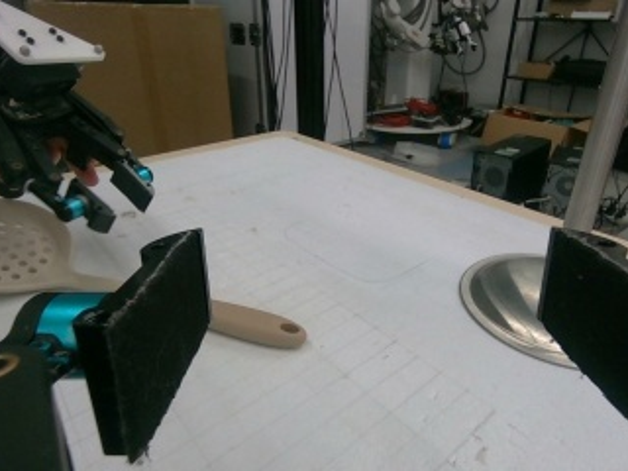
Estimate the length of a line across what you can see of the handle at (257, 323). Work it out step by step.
Actual size: about 2.2 cm
Edges: (253, 340), (261, 310)
Size in the image = sqrt((261 - 253)^2 + (340 - 310)^2) = 31 px
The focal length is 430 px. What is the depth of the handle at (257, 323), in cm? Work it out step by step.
Distance = focal length * actual size / size in the image = 430 * 2.2 / 31 = 30.5 cm
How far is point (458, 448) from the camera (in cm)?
22.5
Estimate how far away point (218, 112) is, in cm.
224.3
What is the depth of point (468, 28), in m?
3.23
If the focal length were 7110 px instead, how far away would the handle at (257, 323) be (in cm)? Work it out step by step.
Distance = focal length * actual size / size in the image = 7110 * 2.2 / 31 = 504.6 cm
